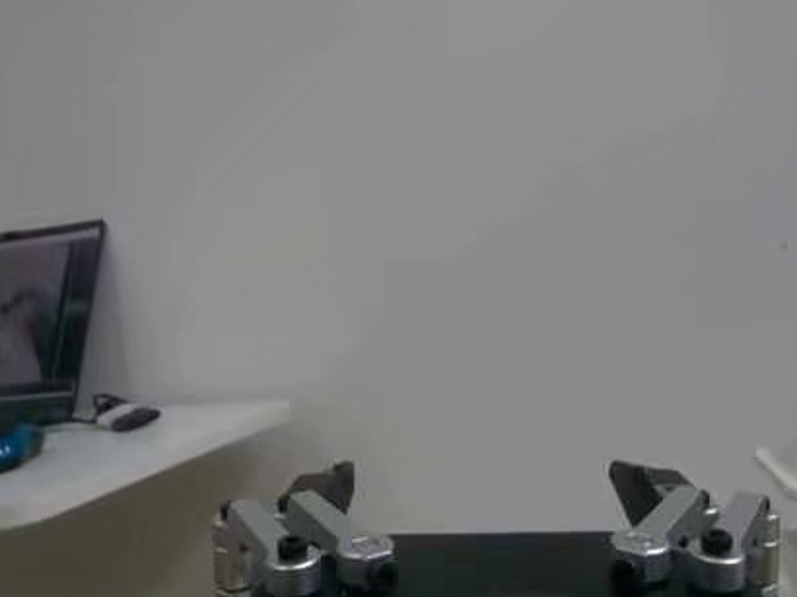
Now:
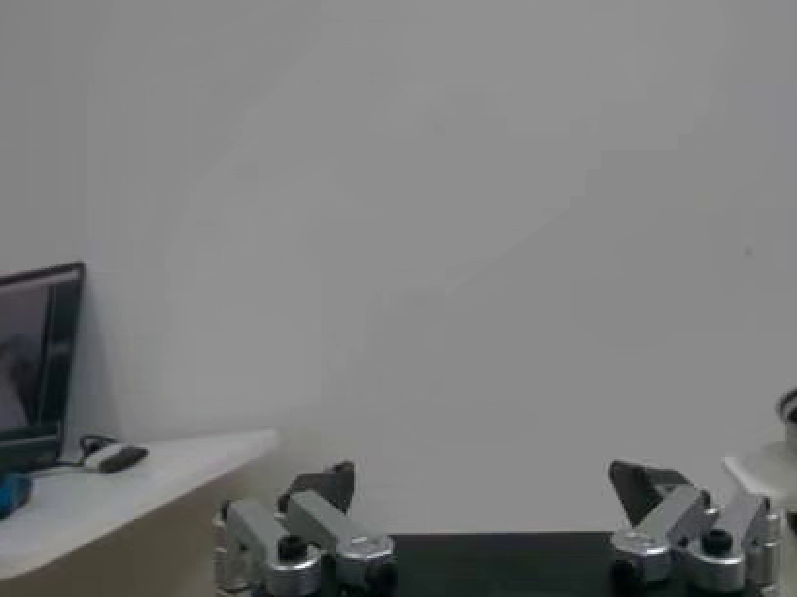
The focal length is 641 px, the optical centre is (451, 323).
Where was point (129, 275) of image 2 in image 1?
[149, 235]
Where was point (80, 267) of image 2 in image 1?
[101, 225]
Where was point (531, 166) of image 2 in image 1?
[565, 144]
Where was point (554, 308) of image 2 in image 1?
[580, 291]
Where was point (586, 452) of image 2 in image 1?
[603, 439]
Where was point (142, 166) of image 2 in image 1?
[168, 125]
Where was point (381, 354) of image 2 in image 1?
[400, 329]
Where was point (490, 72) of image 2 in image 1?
[528, 46]
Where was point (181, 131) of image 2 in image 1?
[209, 92]
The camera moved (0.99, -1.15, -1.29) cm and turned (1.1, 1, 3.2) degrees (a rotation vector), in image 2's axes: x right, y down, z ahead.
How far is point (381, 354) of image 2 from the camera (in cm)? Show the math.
Same point in image 1: (400, 329)
Lens distortion: small
With the camera's turn undone = (400, 329) rotated by (-1.1, -1, -3.2) degrees = (389, 344)
Shift in y = 344 - 354 = -10 px
Pixels from centre = 344 - 323 = 21 px
Depth = (focal length * move down - pixels from centre * move ahead) / shift = (641 * (-1.15) - 21 * (-1.29)) / (-10) = (-737.15 - (-27.09)) / (-10) = -710.06 / (-10) = 71.0 cm
